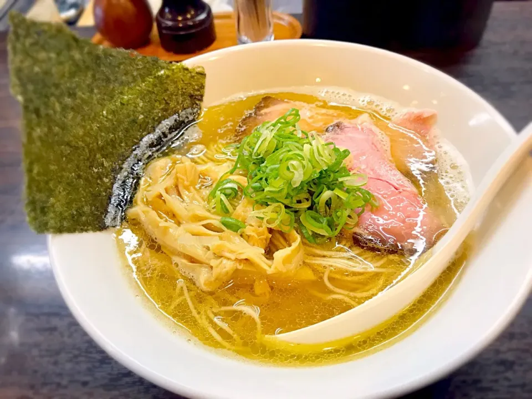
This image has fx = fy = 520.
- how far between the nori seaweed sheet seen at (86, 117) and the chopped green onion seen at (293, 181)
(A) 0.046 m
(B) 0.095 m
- B
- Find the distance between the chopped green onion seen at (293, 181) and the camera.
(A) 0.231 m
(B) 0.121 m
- A
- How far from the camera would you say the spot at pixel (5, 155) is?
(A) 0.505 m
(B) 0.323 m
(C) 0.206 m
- B
